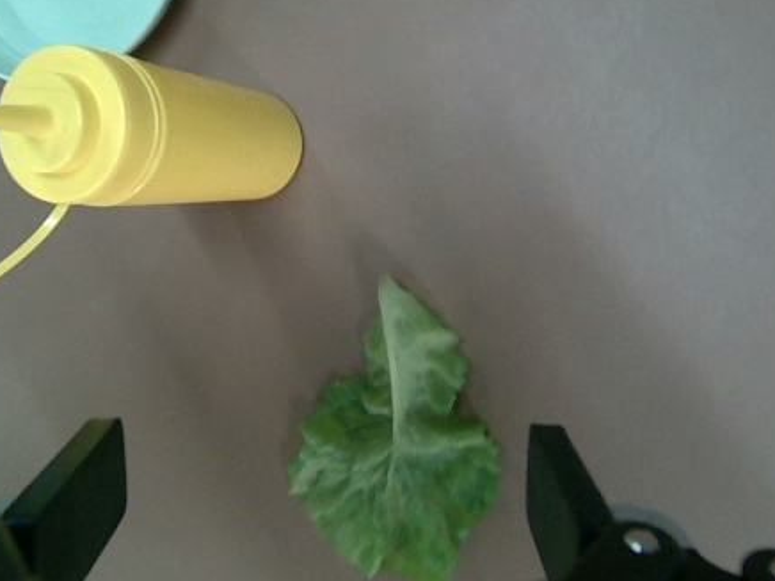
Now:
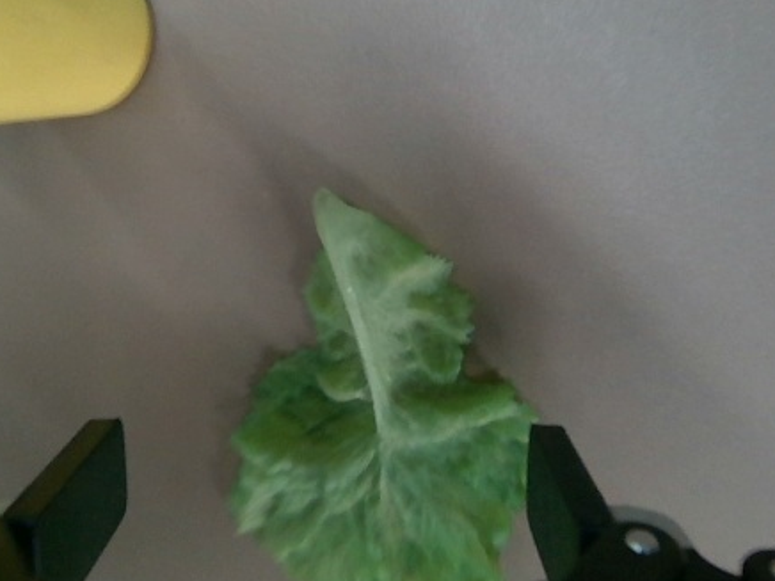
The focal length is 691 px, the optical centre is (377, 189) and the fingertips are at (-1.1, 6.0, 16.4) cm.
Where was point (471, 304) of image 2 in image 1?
[467, 365]
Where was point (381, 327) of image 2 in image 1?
[406, 368]
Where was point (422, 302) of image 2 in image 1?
[435, 358]
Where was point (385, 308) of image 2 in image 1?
[411, 356]
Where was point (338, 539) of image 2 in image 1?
[355, 511]
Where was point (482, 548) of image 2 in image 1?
[448, 534]
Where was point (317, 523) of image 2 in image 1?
[342, 496]
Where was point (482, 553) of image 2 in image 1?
[447, 537]
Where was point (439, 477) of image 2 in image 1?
[428, 479]
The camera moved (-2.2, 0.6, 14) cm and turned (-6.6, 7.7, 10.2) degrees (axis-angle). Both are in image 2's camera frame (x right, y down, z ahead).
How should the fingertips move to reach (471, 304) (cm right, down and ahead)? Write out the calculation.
In image 1: (467, 365)
Lens distortion: small
Without the rotation = (467, 365) rotated by (6.6, -7.7, -10.2) degrees = (395, 271)
Parallax in x = 395 - 471 = -76 px
Pixels from centre = 395 - 377 = 18 px
Depth = (focal length * move right - pixels from centre * move ahead) / parallax = (691 * (-2.2) - 18 * 14) / (-76) = (-1520.2 - 252) / (-76) = -1772.2 / (-76) = 23.3 cm
Right of the camera = (x - centre x) * depth / focal length = (471 - 377) * 23.3 / 691 = 3.2 cm
Down from the camera = (y - centre y) * depth / focal length = (304 - 189) * 23.3 / 691 = 3.9 cm
From the fingertips = (right, down, depth) - fingertips = (3.2, 3.9, 23.3) - (-1.1, 6.0, 16.4) = (4.3, -2.1, 6.9) cm
If I closed now, would that point be between the fingertips? no
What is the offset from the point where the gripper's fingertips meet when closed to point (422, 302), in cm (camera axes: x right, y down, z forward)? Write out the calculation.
In image 1: (435, 358)
Lens distortion: small
Without the rotation = (435, 358) rotated by (6.6, -7.7, -10.2) degrees = (363, 271)
Parallax in x = 363 - 422 = -59 px
Pixels from centre = 363 - 377 = -14 px
Depth = (focal length * move right - pixels from centre * move ahead) / parallax = (691 * (-2.2) - (-14) * 14) / (-59) = (-1520.2 - (-196)) / (-59) = -1324.2 / (-59) = 22.4 cm
Right of the camera = (x - centre x) * depth / focal length = (422 - 377) * 22.4 / 691 = 1.5 cm
Down from the camera = (y - centre y) * depth / focal length = (302 - 189) * 22.4 / 691 = 3.7 cm
From the fingertips = (right, down, depth) - fingertips = (1.5, 3.7, 22.4) - (-1.1, 6.0, 16.4) = (2.6, -2.3, 6.0) cm
If I closed now, would that point be between the fingertips? no
